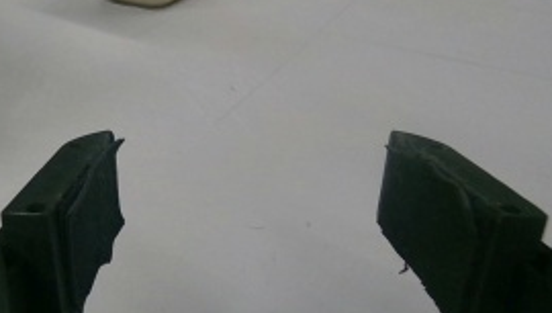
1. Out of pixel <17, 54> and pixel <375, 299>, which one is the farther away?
Pixel <17, 54> is deeper.
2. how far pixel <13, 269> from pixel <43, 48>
Roughly 30.1 centimeters.
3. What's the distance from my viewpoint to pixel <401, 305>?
16.4 centimeters.
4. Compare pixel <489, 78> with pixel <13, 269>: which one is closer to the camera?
Pixel <13, 269>, it seems.
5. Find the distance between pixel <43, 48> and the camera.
About 31.6 centimeters from the camera.
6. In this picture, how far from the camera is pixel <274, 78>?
About 28.2 centimeters from the camera.
